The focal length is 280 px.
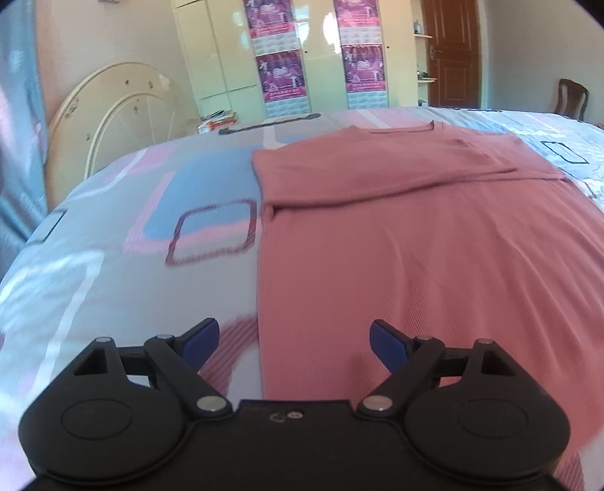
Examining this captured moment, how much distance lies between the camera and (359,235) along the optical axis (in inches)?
9.92

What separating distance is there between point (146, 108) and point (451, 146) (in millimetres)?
1492

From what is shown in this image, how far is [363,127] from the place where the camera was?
502 mm

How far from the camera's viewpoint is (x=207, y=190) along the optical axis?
378mm

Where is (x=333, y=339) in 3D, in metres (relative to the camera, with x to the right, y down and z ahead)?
(0.023, 0.054, 0.178)

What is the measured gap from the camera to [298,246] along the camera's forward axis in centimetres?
25.4

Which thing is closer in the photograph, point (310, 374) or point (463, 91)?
point (310, 374)

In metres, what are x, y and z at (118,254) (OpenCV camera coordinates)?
(-0.221, -0.003, 0.296)

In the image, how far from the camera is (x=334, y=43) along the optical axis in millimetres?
1904

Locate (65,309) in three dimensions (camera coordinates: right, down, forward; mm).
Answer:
(-264, 59, 233)

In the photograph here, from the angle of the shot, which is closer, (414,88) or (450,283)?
(450,283)

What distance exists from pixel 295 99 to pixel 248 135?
2.028 meters

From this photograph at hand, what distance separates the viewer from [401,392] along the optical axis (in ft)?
0.212

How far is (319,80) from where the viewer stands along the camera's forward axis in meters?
2.132

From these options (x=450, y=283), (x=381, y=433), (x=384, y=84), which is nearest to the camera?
(x=381, y=433)

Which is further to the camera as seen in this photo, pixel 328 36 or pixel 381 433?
pixel 328 36

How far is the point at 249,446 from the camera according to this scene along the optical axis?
0.047 metres

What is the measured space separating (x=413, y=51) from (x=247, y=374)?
114.34 inches

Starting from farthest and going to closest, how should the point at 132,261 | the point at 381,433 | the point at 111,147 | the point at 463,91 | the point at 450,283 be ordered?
1. the point at 463,91
2. the point at 111,147
3. the point at 132,261
4. the point at 450,283
5. the point at 381,433

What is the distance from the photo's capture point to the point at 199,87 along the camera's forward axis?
2046mm

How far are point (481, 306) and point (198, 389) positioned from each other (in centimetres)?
19.2

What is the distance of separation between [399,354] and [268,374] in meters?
0.092

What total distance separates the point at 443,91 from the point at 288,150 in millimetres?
3256
